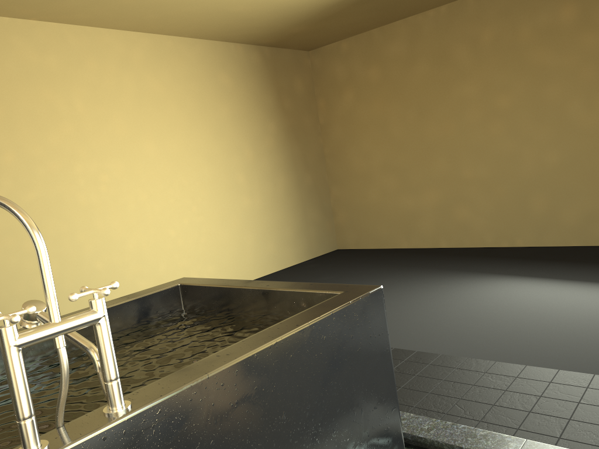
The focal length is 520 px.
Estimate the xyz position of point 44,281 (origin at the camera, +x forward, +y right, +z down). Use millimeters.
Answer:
(929, -456, 116)

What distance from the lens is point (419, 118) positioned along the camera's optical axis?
5.97 metres

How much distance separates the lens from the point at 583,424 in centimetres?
205

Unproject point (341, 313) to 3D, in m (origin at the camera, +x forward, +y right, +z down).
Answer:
(1.51, 0.12, 0.28)

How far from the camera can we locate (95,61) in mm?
4559

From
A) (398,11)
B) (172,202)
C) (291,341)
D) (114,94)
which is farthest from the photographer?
(398,11)

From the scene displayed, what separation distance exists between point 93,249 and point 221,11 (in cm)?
240

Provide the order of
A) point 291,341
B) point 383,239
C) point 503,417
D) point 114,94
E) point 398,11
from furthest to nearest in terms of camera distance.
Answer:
point 383,239
point 398,11
point 114,94
point 503,417
point 291,341

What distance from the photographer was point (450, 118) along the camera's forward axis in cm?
573

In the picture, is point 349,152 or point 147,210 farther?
point 349,152

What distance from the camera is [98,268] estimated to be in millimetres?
4487

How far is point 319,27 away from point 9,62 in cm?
313

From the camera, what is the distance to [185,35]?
17.3ft

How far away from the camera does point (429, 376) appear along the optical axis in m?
2.69

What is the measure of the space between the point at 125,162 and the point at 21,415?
4094 millimetres

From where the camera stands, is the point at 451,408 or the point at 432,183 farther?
the point at 432,183

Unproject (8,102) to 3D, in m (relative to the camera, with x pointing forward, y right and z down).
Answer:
(4.01, -2.25, -0.89)

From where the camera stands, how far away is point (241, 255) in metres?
5.73

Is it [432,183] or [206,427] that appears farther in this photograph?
[432,183]

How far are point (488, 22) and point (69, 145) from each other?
13.8 feet

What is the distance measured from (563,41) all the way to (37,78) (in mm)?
4684

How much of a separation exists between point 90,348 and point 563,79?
5138 mm

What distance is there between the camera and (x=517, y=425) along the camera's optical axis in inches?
83.1
